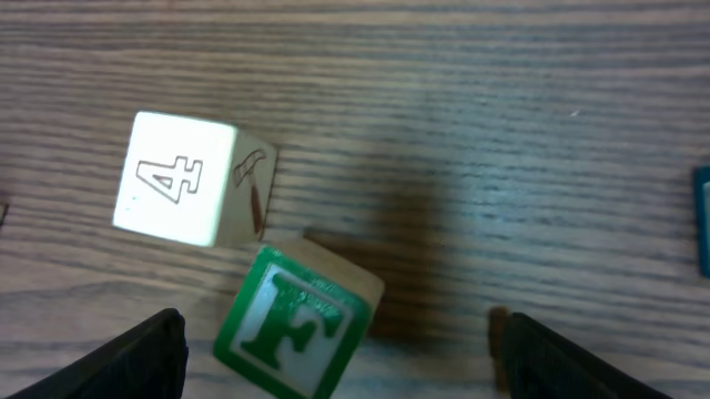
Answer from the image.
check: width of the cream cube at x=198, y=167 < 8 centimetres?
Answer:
Yep
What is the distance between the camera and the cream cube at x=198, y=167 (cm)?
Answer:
It's about 8.8 centimetres away.
